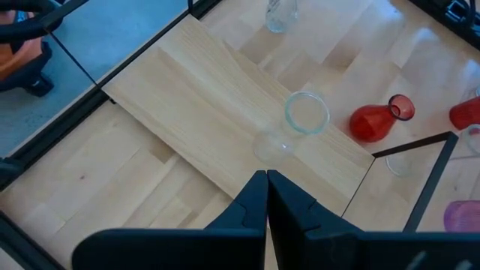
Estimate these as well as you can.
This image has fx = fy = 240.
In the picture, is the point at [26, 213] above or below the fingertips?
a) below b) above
a
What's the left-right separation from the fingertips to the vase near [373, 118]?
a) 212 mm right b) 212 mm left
a
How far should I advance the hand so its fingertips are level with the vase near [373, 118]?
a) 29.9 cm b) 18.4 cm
a
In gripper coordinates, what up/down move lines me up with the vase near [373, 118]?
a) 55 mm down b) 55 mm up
a
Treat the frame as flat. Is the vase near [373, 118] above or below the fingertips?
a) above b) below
a
